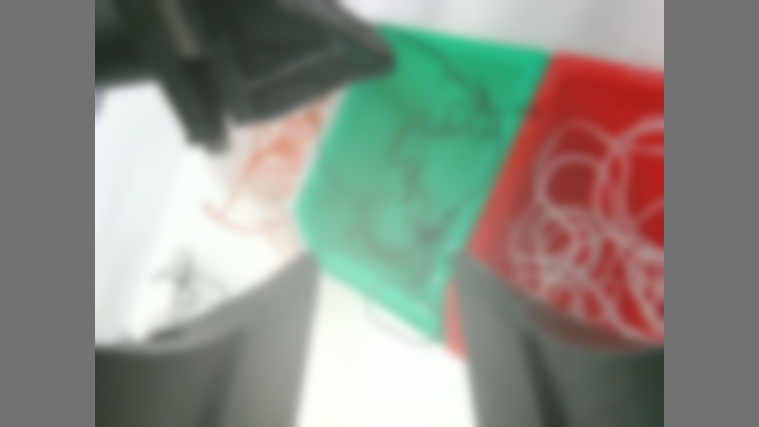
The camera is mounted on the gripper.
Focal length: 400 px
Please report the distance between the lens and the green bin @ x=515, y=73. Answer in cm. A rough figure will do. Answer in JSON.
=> {"value_cm": 23}
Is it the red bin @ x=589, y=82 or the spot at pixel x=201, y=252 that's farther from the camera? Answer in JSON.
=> {"value": "spot at pixel x=201, y=252"}
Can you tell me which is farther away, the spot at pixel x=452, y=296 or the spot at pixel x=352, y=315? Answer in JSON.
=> {"value": "spot at pixel x=352, y=315"}
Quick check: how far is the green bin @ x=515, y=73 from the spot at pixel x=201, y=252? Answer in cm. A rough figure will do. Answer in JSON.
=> {"value_cm": 36}
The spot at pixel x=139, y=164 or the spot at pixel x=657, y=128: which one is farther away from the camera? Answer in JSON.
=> {"value": "spot at pixel x=139, y=164"}
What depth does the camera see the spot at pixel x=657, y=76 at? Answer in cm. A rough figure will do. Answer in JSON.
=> {"value_cm": 18}
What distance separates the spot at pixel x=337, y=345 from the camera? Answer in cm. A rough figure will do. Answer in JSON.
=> {"value_cm": 33}
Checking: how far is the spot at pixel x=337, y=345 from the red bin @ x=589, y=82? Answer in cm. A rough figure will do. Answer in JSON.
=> {"value_cm": 26}
